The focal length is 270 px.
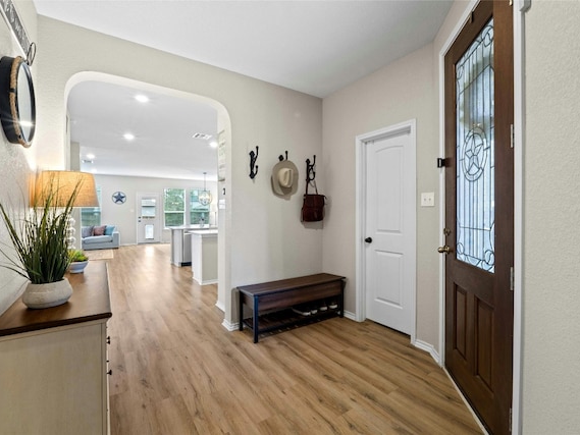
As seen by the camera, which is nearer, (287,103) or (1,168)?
(1,168)

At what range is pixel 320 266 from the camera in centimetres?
357

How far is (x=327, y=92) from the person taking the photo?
11.1 ft

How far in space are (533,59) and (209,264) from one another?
4.57 m

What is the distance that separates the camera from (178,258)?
249 inches

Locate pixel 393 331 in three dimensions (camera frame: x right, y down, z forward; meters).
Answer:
(1.06, 1.17, 2.79)

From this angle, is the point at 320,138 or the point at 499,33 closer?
the point at 499,33

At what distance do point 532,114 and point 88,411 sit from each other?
216 cm

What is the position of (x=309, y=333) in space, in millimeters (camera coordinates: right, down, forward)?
(201, 1190, 2807)

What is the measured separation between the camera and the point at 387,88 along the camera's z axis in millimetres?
2736

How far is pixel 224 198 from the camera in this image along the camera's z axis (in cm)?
303

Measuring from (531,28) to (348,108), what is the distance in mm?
2209

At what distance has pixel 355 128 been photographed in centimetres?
309

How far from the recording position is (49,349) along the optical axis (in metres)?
1.09

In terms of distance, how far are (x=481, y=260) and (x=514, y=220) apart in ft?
1.53

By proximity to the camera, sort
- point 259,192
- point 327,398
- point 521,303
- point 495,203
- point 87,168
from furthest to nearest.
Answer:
point 87,168 > point 259,192 > point 327,398 > point 495,203 > point 521,303

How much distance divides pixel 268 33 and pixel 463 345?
2.74 metres

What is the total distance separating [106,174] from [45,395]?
1081 centimetres

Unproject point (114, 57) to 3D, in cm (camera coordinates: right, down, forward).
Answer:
(-145, -132, 228)

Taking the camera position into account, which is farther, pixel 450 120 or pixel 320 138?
pixel 320 138

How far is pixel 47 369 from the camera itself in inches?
42.6

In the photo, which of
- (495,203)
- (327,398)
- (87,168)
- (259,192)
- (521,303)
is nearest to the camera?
(521,303)

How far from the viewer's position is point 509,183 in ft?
4.13
